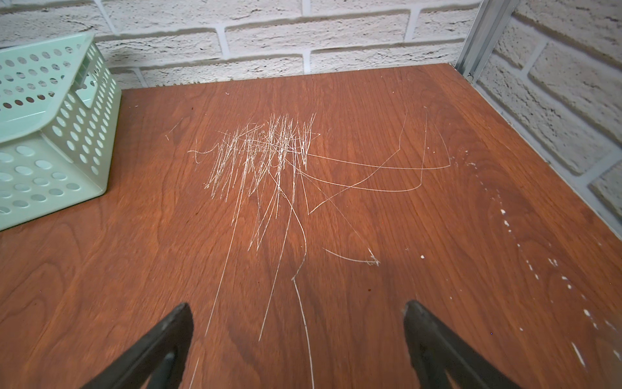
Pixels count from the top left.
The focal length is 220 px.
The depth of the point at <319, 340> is 15 cm.
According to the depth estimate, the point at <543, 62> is 28 cm from the camera.
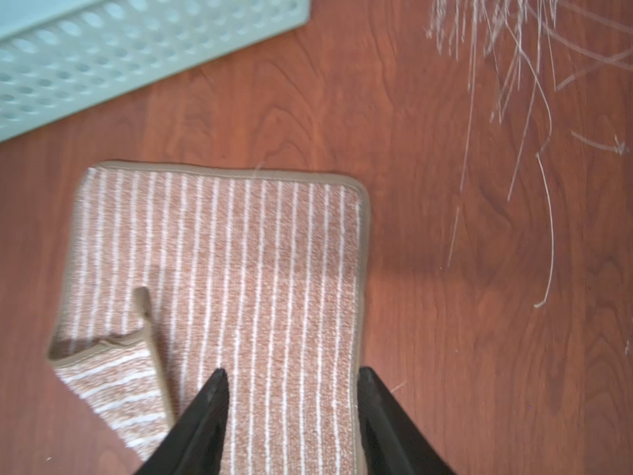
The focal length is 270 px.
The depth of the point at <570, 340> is 22 cm.
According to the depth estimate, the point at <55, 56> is 17 cm from the camera.
